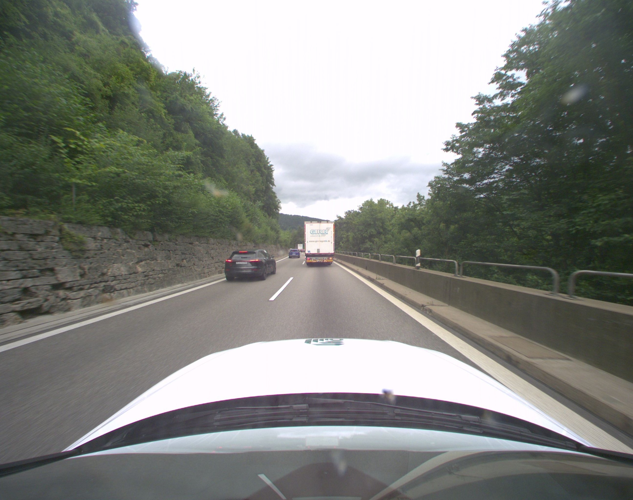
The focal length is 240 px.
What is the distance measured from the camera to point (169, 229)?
34.8 feet

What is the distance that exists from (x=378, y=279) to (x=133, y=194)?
10650 mm

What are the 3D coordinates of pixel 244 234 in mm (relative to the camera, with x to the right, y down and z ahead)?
(-7146, -1244, 22100)

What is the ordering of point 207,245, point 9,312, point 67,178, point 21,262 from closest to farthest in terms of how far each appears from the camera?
point 9,312, point 21,262, point 67,178, point 207,245

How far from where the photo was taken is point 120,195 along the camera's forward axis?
8.20m

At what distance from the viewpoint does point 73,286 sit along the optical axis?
6.01 metres

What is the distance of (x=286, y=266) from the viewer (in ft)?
74.5

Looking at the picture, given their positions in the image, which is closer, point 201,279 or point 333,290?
point 333,290

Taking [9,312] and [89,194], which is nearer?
[9,312]

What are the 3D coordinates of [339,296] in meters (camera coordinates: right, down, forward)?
(0.58, 1.54, 7.63)

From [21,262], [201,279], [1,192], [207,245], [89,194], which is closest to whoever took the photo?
[21,262]

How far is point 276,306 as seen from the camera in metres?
6.58

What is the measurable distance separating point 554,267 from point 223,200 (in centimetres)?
1794

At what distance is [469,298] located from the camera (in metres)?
5.12

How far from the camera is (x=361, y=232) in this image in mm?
39704

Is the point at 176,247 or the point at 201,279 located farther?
the point at 201,279

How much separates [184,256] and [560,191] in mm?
16759

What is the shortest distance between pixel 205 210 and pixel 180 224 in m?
1.95

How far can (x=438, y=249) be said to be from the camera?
1770cm

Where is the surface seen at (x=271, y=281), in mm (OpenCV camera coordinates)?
(-2461, 1617, 11840)

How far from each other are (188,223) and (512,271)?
56.8 feet

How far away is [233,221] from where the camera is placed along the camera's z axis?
18.2m

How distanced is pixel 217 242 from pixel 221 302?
959 cm
